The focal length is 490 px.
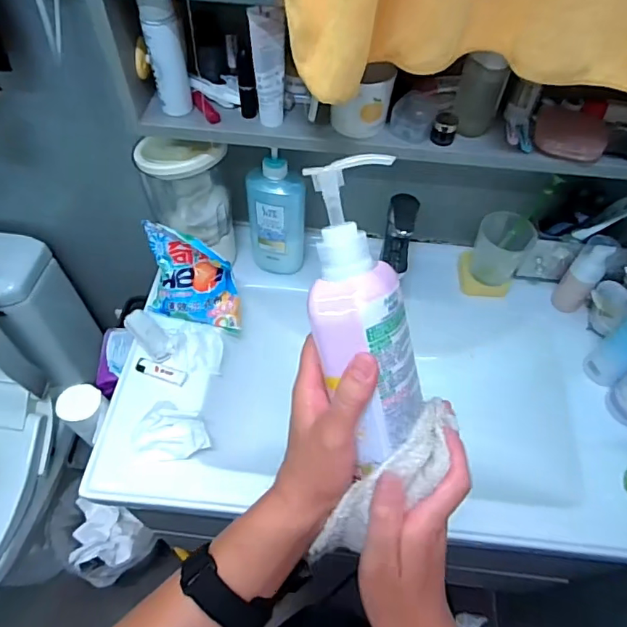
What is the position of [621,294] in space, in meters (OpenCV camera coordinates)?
(0.518, -0.031, 0.824)

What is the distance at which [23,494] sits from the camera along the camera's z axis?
3.275 feet

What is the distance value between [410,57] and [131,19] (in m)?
0.30

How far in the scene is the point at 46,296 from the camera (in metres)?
1.02

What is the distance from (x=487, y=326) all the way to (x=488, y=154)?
0.37 meters

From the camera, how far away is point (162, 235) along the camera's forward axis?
75.2 cm

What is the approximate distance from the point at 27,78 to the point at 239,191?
1.132 ft

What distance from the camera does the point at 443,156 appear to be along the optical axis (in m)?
0.60

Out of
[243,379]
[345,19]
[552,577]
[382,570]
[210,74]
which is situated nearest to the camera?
[382,570]

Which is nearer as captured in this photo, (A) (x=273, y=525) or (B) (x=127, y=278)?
(A) (x=273, y=525)

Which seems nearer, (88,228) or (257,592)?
(257,592)

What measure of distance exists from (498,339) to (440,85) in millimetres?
454

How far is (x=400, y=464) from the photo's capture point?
1.090 ft

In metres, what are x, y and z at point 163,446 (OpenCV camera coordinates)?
(-0.202, 0.179, 0.660)

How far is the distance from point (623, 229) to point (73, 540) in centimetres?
131.3

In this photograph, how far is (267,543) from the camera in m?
0.33

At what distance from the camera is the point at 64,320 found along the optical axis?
1069 mm

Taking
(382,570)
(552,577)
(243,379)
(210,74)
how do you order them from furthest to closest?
(552,577), (243,379), (210,74), (382,570)

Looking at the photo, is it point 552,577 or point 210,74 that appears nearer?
point 210,74

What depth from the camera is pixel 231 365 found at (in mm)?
789

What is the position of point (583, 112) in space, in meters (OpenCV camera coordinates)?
(0.342, -0.254, 0.620)

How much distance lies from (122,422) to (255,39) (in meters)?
0.53

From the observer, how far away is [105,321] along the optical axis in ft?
3.76
